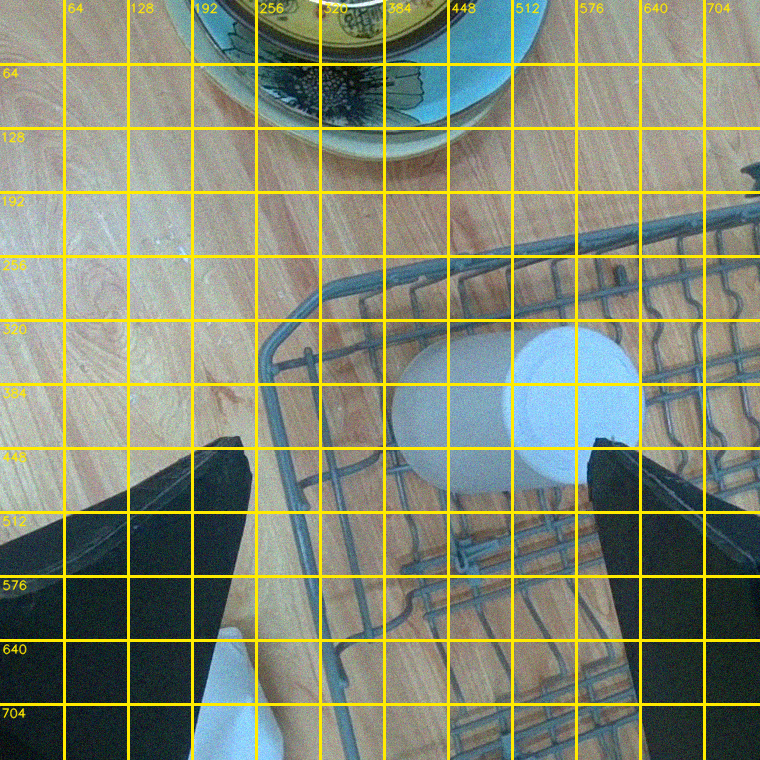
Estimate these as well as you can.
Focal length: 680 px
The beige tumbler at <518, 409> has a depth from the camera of 0.252 meters.
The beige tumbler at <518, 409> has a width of 0.064 meters.
